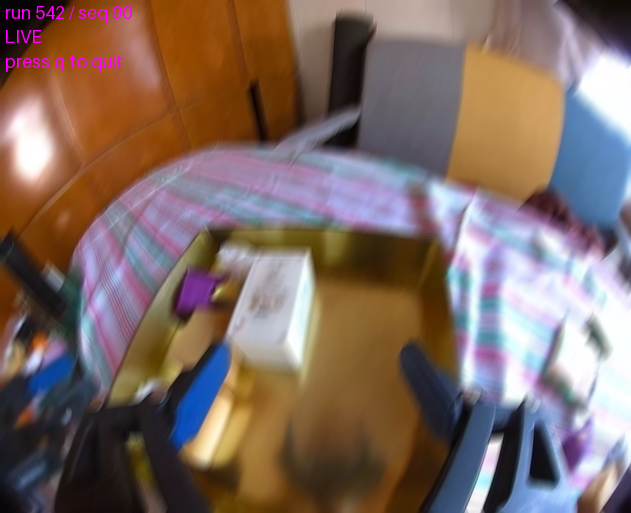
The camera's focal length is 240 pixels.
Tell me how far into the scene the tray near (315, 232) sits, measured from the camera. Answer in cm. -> 25.2cm
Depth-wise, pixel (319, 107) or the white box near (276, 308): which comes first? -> The white box near (276, 308)
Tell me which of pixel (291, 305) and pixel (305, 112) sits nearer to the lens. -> Pixel (291, 305)
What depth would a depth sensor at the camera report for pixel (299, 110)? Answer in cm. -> 114.7cm
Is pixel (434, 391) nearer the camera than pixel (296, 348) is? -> Yes
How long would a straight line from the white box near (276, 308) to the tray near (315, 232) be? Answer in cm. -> 10.0cm
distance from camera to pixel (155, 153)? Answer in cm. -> 66.0cm
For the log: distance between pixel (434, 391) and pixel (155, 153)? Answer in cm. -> 98.5cm
